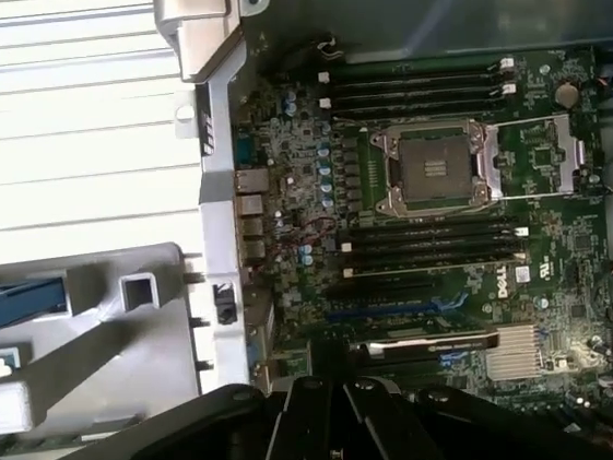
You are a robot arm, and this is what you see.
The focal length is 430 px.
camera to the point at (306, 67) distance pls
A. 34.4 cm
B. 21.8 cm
A.
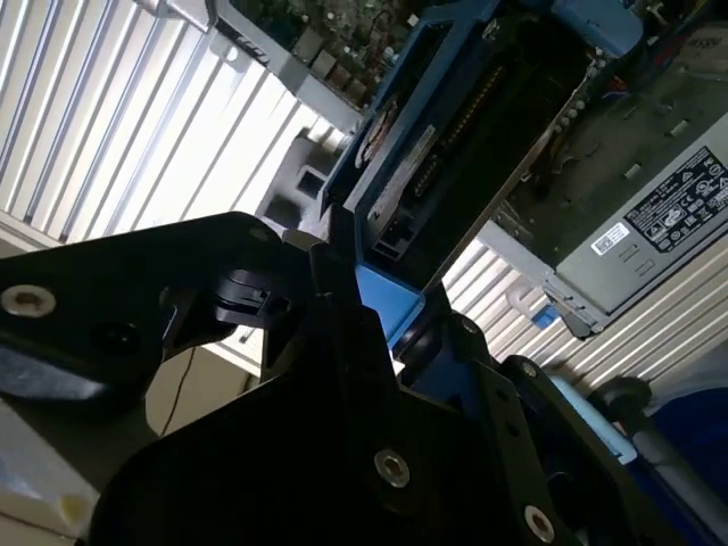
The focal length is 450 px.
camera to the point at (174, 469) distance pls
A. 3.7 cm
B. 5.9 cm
B.
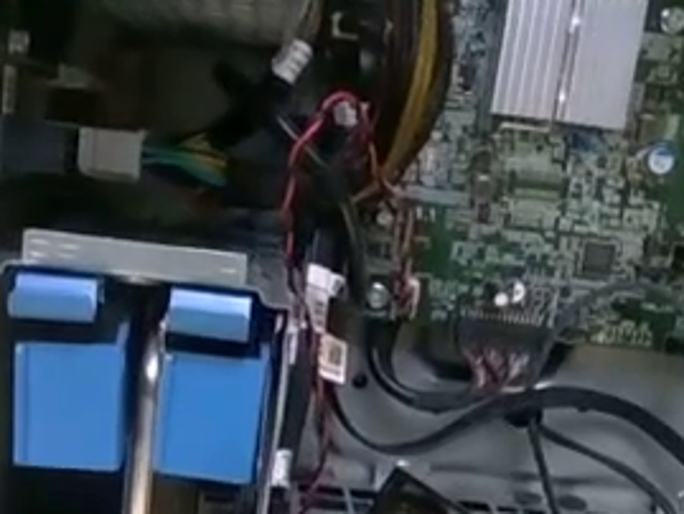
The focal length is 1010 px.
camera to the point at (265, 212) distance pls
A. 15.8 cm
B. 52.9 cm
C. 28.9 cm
C.
